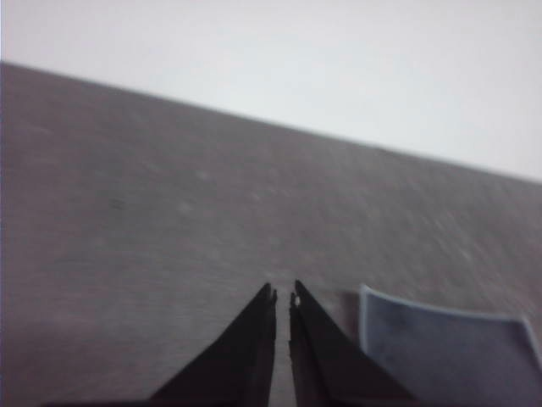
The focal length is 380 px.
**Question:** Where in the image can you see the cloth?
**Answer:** (440, 352)

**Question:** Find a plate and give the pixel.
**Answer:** The camera can't see the plate from here.

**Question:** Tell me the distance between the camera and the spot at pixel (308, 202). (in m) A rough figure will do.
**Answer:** By my estimate, the spot at pixel (308, 202) is 0.58 m from the camera.

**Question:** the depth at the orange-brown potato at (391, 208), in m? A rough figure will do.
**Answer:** I'd need a view that shows the orange-brown potato, and this one doesn't.

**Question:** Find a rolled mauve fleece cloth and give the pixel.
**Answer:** This image doesn't seem to have a rolled mauve fleece cloth in it.

